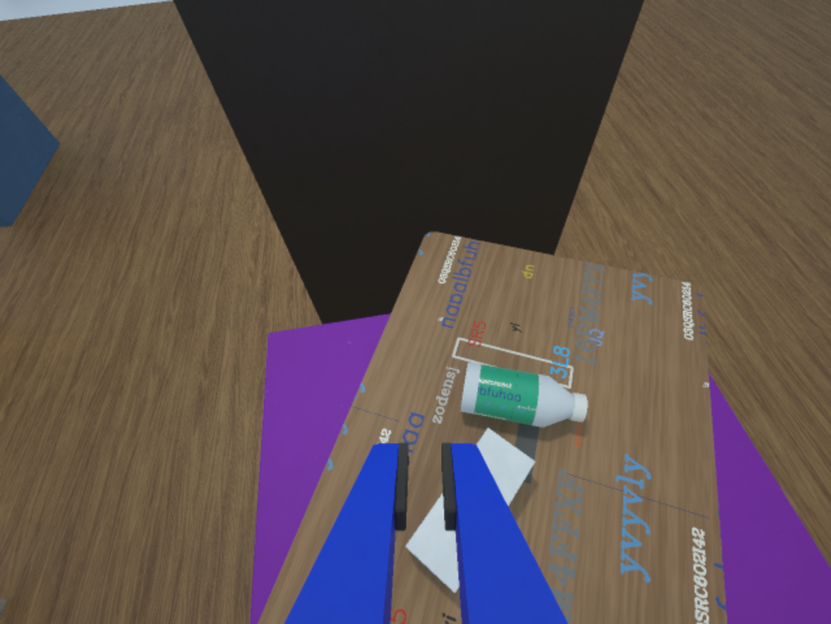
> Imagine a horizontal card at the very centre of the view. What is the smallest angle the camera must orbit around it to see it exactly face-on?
34 degrees.
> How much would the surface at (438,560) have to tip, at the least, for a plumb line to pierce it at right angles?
0 degrees.
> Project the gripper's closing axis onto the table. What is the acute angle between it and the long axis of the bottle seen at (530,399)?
12 degrees.
